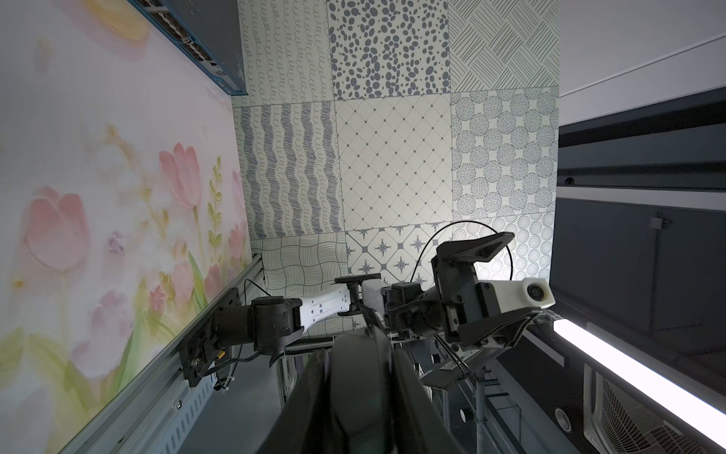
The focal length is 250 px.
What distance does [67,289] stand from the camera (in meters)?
0.23

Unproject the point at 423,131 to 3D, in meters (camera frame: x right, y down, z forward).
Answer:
(0.195, -0.253, 0.765)

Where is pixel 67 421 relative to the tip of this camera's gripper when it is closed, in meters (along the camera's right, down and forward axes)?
(-0.249, 0.110, 0.122)

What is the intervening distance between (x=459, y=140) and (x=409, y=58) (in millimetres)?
268

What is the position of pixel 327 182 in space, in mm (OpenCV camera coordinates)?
(-93, -109, 767)

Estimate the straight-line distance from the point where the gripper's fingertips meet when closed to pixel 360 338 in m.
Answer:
0.01

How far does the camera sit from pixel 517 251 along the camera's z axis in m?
0.85

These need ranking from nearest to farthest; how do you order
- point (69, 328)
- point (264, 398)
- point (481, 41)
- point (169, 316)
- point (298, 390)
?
point (298, 390) → point (69, 328) → point (169, 316) → point (264, 398) → point (481, 41)

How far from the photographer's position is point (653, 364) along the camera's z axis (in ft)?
1.92

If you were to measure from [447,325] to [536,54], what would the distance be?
864 millimetres

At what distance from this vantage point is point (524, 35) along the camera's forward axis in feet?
2.48

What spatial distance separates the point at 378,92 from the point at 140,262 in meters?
0.67

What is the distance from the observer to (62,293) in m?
0.22

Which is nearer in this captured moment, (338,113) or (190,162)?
(190,162)

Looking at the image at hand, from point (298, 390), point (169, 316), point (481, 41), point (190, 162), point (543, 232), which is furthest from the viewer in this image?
point (543, 232)

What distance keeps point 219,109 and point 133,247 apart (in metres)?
0.38

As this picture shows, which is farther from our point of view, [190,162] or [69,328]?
[190,162]

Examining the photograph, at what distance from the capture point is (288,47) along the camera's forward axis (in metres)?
0.71

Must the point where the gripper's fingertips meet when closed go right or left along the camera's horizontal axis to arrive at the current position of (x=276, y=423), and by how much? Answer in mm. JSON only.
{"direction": "left", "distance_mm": 21}

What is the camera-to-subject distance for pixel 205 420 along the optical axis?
0.41 meters

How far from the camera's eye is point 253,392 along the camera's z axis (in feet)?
2.03

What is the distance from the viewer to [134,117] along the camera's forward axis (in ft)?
1.05

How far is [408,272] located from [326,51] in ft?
2.19

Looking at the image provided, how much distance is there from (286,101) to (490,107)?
0.61 metres

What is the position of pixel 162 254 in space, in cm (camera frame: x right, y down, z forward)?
(-27.0, 4.3, 35.0)

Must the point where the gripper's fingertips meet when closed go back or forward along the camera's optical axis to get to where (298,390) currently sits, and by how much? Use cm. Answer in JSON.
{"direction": "back", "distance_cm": 2.1}
